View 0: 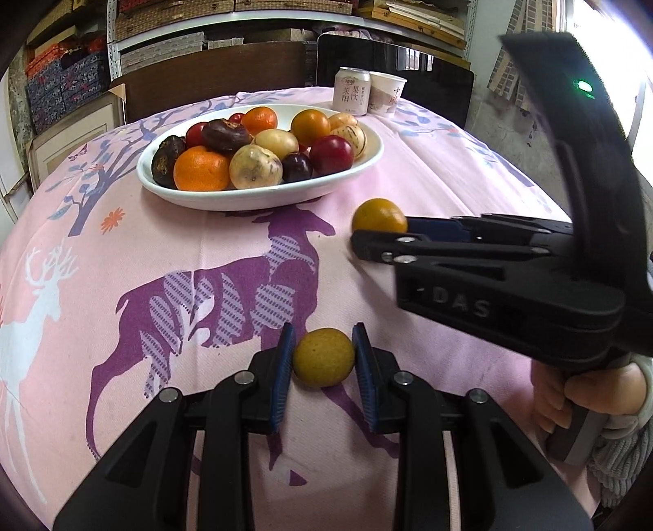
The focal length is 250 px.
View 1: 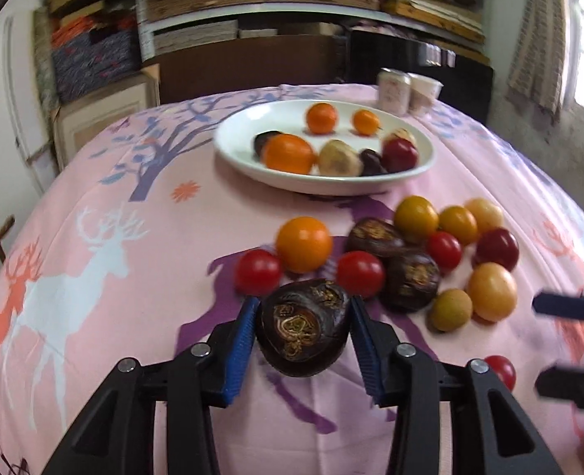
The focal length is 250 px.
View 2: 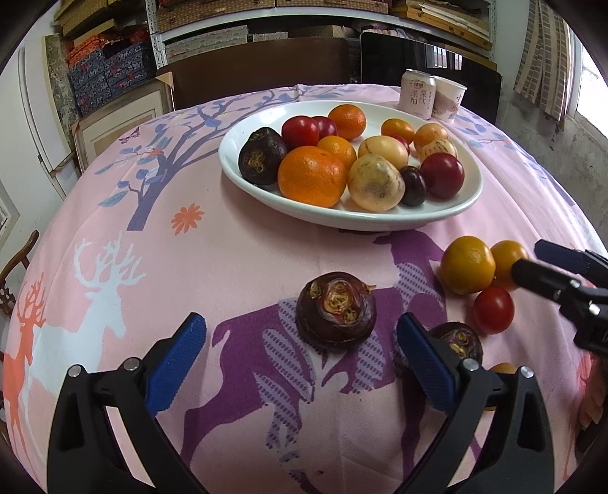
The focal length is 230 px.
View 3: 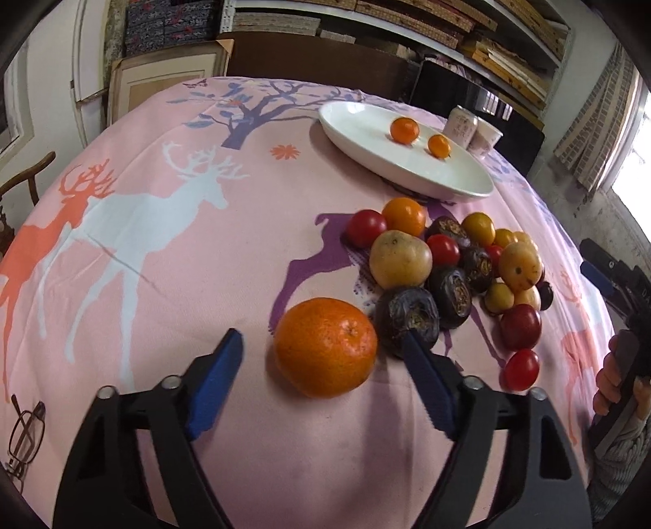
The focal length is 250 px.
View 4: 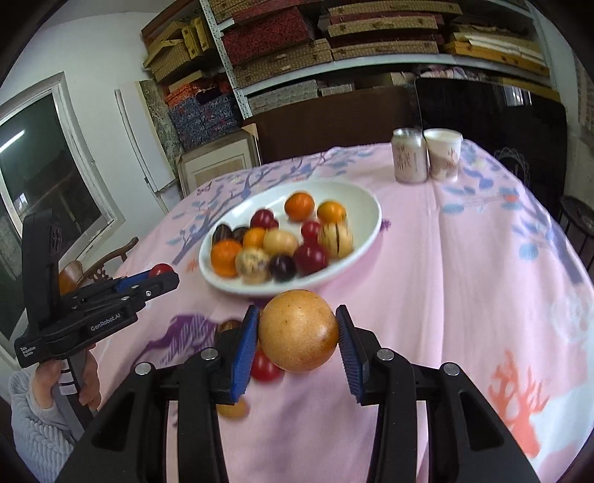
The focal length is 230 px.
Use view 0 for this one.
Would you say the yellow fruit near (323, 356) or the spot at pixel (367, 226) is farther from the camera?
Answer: the spot at pixel (367, 226)
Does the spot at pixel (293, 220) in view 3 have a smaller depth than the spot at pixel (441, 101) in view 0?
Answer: yes
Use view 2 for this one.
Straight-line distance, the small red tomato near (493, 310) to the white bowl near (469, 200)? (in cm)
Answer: 7.8 cm
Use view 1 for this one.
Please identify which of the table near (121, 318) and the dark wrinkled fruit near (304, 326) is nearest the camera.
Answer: the dark wrinkled fruit
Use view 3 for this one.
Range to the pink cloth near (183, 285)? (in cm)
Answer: 13.1 cm
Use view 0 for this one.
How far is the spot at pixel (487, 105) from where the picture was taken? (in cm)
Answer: 106.0 cm
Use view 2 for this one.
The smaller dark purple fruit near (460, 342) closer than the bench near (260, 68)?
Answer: yes
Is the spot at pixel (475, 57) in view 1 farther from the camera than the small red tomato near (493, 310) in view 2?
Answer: yes
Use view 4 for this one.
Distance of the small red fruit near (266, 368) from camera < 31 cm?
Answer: yes
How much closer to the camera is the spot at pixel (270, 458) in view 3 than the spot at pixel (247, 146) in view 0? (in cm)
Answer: 7.7 cm
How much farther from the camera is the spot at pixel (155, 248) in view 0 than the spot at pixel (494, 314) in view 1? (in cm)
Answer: 3.9 cm
